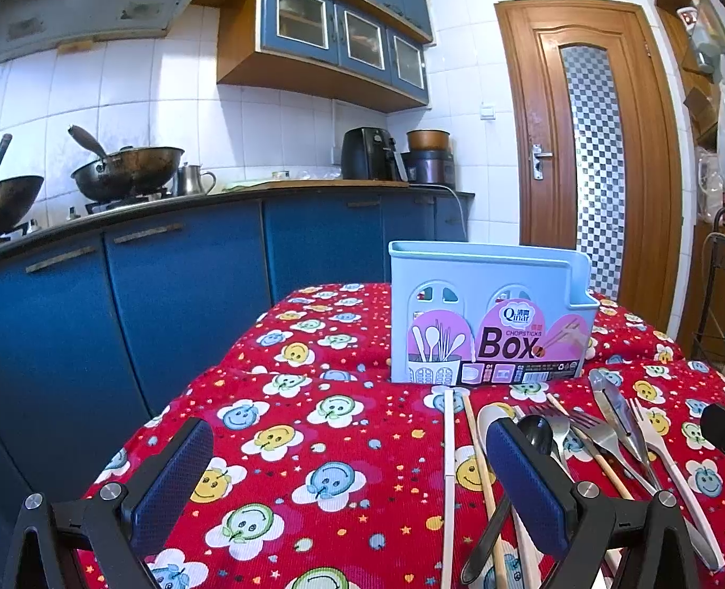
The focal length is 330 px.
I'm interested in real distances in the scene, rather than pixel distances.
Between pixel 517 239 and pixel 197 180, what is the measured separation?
1.46 m

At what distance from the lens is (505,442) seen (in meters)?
0.09

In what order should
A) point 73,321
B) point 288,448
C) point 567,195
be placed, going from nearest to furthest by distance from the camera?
1. point 288,448
2. point 73,321
3. point 567,195

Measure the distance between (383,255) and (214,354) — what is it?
0.66 metres

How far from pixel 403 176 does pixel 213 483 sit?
1.33 m

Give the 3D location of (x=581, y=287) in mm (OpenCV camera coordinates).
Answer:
(211, -12, 264)

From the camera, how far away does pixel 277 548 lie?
117 mm

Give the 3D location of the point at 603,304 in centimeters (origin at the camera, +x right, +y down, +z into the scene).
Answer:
(40.5, 0.5, 44.0)

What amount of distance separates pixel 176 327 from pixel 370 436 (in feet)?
1.89

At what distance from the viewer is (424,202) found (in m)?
1.30

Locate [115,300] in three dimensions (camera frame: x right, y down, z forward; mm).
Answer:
(-478, -1, 503)

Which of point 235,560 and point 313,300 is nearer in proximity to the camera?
point 235,560

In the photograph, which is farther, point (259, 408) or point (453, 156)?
point (453, 156)

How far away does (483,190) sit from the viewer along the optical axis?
62.11 inches

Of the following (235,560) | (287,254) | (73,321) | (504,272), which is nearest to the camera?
(235,560)

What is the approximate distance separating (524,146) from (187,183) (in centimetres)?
147.7

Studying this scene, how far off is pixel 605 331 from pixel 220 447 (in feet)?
1.39

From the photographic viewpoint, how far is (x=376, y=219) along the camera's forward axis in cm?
107.4

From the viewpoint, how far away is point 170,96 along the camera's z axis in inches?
34.95

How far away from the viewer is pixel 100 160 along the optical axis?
52.4cm

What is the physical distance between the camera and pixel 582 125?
1.13 m

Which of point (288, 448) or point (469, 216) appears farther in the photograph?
point (469, 216)

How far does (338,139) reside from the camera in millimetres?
1546
